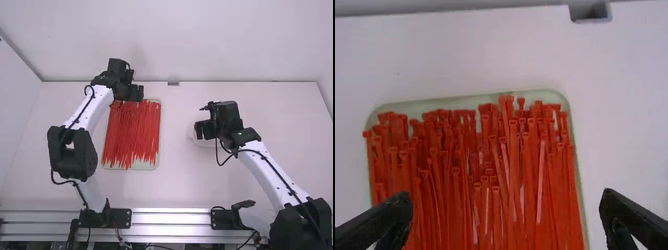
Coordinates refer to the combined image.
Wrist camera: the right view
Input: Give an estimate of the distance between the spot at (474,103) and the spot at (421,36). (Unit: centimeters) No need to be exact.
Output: 12 centimeters
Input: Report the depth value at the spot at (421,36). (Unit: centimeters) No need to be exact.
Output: 28 centimeters
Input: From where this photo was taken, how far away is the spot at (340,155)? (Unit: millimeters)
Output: 246 millimeters
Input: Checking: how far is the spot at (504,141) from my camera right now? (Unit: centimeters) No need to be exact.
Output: 26 centimeters
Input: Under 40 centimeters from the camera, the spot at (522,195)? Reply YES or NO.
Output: YES
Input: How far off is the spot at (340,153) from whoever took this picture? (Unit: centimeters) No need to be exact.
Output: 25 centimeters
